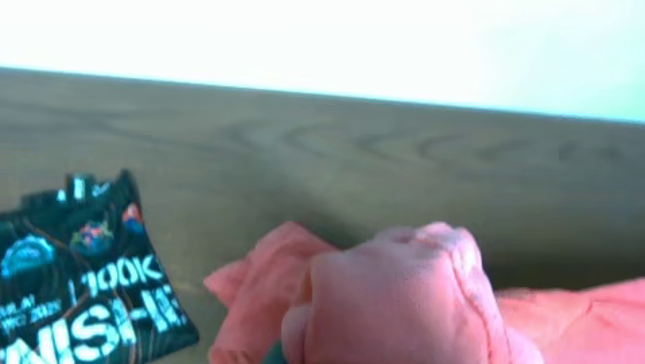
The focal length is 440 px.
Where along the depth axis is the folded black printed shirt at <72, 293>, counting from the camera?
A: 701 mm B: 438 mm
B
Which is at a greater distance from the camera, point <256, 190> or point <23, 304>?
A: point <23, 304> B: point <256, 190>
B
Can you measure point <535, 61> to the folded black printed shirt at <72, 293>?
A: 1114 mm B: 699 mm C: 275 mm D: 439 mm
B
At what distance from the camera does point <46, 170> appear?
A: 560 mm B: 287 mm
A
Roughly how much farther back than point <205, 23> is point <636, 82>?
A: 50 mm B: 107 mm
B
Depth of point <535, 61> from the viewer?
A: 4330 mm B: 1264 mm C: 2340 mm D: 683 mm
D
